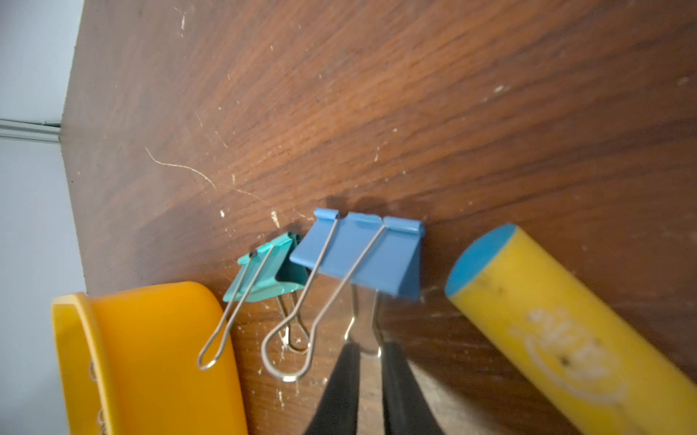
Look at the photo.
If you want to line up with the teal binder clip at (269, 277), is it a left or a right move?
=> Left for the teal binder clip at (269, 277).
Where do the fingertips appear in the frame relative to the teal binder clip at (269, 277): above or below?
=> The fingertips appear below the teal binder clip at (269, 277) in the frame.
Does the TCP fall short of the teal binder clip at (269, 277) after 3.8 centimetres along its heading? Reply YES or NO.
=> NO
